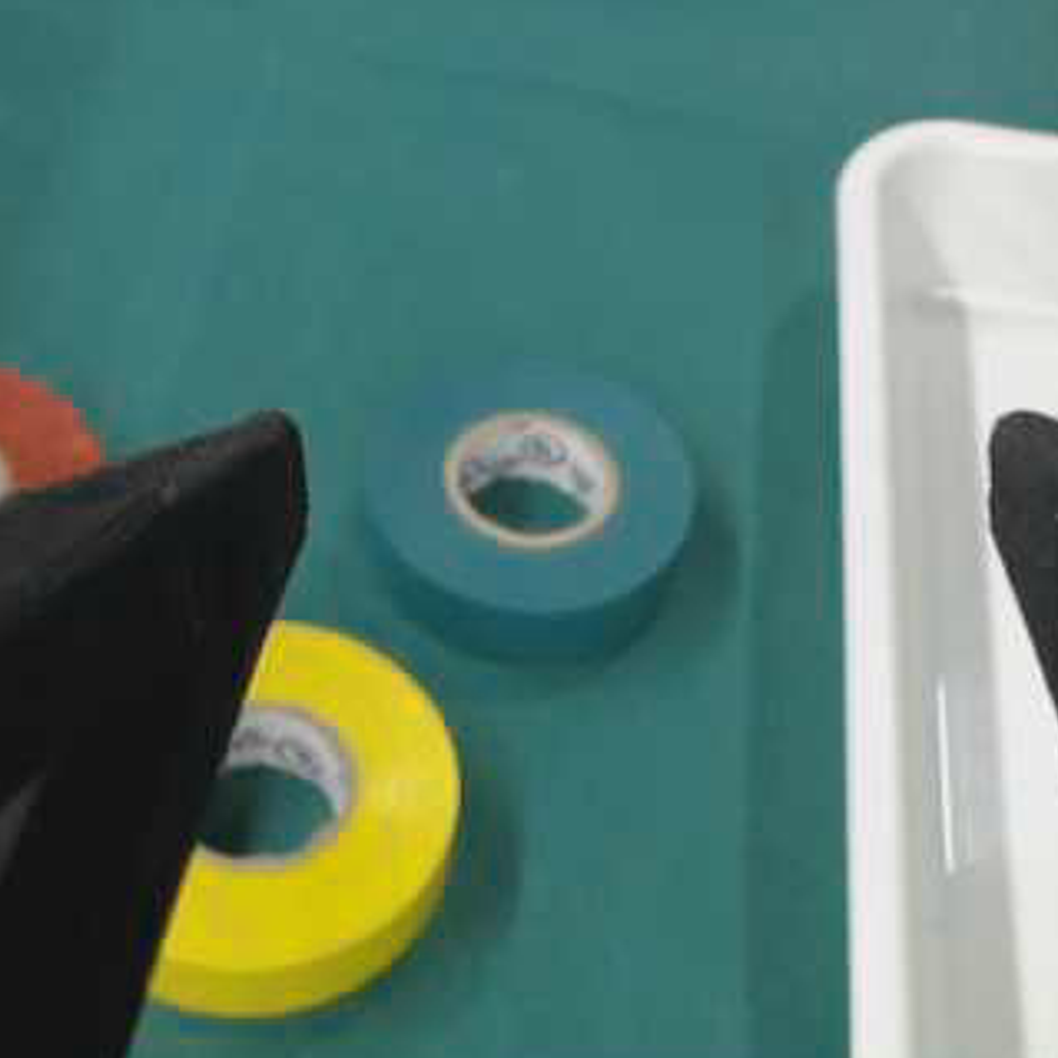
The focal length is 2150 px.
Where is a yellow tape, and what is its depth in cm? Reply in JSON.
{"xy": [270, 936], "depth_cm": 37.3}
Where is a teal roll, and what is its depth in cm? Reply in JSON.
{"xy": [529, 489], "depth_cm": 47.3}
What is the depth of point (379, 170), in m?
0.534
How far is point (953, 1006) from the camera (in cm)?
40.0
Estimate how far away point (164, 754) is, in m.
0.131
